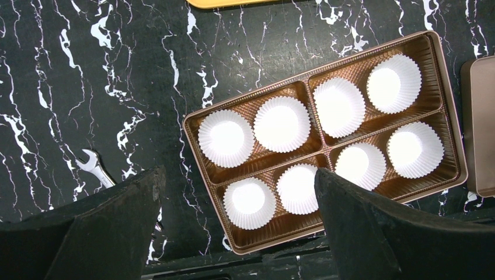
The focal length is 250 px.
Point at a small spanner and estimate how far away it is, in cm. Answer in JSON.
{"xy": [96, 166], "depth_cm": 37.4}
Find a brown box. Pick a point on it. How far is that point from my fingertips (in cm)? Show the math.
Where the fingertips would meet: pixel (238, 172), depth: about 14.9 cm
Brown box: pixel (192, 140), depth: about 32.1 cm
Ahead = object depth - fingertip depth = 32.1 - 14.9 = 17.2 cm
Right of the fingertips: about -6.1 cm
Down from the fingertips: about -2.0 cm
Distance = sqrt(ahead^2 + right^2 + down^2) = sqrt(17.2^2 + (-6.1)^2 + (-2.0)^2) = 18.4 cm
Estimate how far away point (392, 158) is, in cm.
34.2
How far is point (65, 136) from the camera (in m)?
0.37
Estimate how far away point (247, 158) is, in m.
0.34
